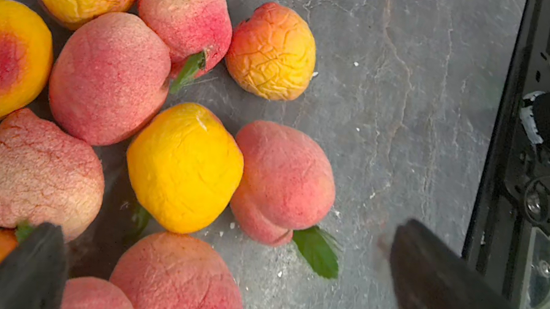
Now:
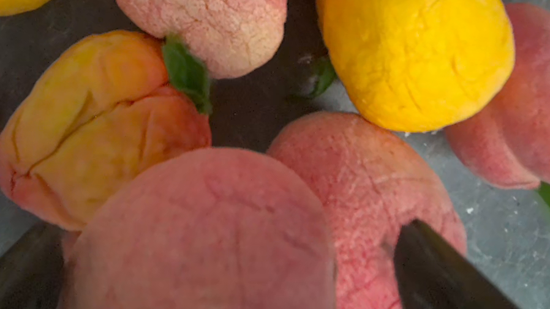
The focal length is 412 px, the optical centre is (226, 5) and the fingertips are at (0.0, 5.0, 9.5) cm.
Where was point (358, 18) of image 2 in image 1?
[143, 167]
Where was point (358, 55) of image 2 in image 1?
[148, 191]
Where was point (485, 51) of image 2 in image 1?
[216, 163]
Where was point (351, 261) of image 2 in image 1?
out of view
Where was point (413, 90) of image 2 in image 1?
[184, 201]
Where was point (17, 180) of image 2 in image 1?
out of view
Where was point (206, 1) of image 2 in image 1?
[41, 190]
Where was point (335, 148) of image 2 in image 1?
[145, 256]
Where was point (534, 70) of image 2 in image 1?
[258, 162]
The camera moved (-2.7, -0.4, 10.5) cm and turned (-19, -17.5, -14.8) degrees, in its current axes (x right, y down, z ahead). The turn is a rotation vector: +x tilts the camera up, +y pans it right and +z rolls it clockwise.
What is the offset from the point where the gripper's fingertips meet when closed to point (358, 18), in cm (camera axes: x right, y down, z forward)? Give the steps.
In image 1: (143, 167)
Lens distortion: small
Without the rotation = (143, 167) rotated by (19, 17.5, 14.8) degrees = (253, 13)
Parallax in x = 253 − 358 = -105 px
Pixels from centre = 253 − 226 = 27 px
Depth = (focal length × move right − pixels from centre × move ahead) ÷ parallax = (412 × (-2.7) − 27 × 10.5) ÷ (-105) = (-1112.4 − 283.5) ÷ (-105) = -1395.9 ÷ (-105) = 13.3 cm
Right of the camera = (x − centre x) × depth ÷ focal length = (358 − 226) × 13.3 ÷ 412 = 4.3 cm
Down from the camera = (y − centre y) × depth ÷ focal length = (18 − 5) × 13.3 ÷ 412 = 0.4 cm
From the fingertips = (right, down, depth) − fingertips = (4.3, 0.4, 13.3) − (0.0, 5.0, 9.5) = (4.3, -4.6, 3.8) cm
Is that point where the fingertips would close? no
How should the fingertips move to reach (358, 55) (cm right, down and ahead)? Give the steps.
In image 1: (148, 191)
Lens distortion: small
Without the rotation = (148, 191) rotated by (19, 17.5, 14.8) degrees = (252, 34)
Parallax in x = 252 − 358 = -106 px
Pixels from centre = 252 − 226 = 26 px
Depth = (focal length × move right − pixels from centre × move ahead) ÷ parallax = (412 × (-2.7) − 26 × 10.5) ÷ (-106) = (-1112.4 − 273) ÷ (-106) = -1385.4 ÷ (-106) = 13.1 cm
Right of the camera = (x − centre x) × depth ÷ focal length = (358 − 226) × 13.1 ÷ 412 = 4.2 cm
Down from the camera = (y − centre y) × depth ÷ focal length = (55 − 5) × 13.1 ÷ 412 = 1.6 cm
From the fingertips = (right, down, depth) − fingertips = (4.2, 1.6, 13.1) − (0.0, 5.0, 9.5) = (4.2, -3.4, 3.6) cm
Is that point where the fingertips would close? no
